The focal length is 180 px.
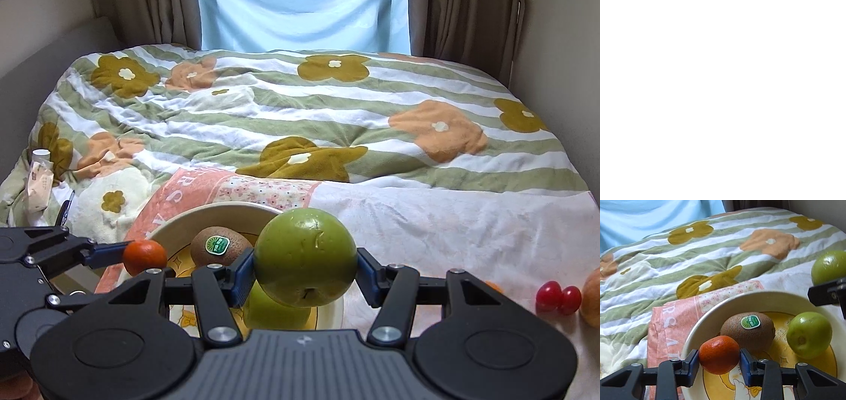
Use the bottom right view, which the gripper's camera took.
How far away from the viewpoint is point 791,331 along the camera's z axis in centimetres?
17.7

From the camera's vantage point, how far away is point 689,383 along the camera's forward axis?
3.81 inches

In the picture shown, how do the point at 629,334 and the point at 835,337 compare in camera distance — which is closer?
the point at 835,337

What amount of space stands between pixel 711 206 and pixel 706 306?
1.367 m

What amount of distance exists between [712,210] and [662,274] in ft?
3.134

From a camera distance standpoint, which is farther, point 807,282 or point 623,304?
point 623,304

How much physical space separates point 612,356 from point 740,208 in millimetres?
1379

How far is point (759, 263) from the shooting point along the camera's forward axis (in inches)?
25.46

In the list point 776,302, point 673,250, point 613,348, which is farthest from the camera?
point 673,250

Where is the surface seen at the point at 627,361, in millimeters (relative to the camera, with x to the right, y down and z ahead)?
(-267, 168, 425)

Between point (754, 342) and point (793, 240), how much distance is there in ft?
2.404

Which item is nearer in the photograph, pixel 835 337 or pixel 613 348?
pixel 835 337

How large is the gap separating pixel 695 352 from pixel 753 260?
0.586 m

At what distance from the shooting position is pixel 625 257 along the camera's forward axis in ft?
2.837

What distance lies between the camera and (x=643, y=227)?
1.245 meters

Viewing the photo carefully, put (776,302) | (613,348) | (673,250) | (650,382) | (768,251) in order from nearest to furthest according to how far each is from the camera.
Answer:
(650,382), (776,302), (613,348), (768,251), (673,250)

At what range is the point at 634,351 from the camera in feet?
1.498

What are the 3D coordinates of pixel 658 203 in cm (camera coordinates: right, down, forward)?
(-49.6, -76.1, 118.8)

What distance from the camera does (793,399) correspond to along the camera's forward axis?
0.489ft

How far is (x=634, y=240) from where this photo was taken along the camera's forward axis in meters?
1.272

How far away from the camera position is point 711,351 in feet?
0.420

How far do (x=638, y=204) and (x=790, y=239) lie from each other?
112.0 centimetres

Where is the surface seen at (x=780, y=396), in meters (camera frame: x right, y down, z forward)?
(0.024, 0.040, 0.065)
